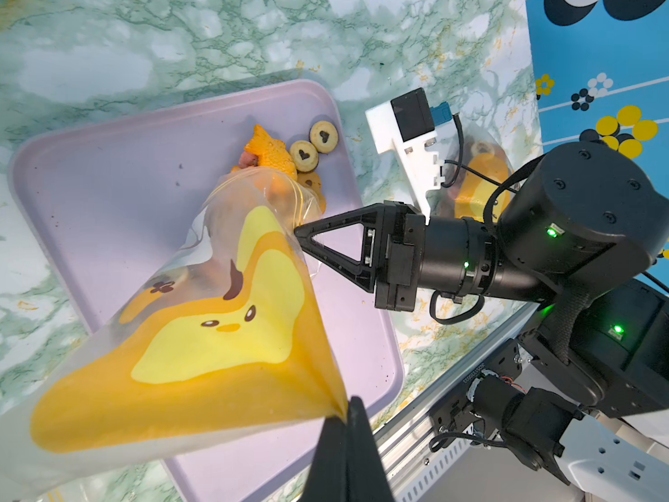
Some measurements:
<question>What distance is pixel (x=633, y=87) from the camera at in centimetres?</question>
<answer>About 42.3 cm.</answer>
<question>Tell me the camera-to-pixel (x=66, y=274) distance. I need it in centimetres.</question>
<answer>About 24.9 cm.</answer>
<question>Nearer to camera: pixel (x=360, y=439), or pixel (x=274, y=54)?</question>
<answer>Pixel (x=360, y=439).</answer>
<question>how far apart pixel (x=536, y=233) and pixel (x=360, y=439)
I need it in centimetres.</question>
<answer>About 15.4 cm.</answer>
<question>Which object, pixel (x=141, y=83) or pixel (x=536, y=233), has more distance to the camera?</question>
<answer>Pixel (x=141, y=83).</answer>
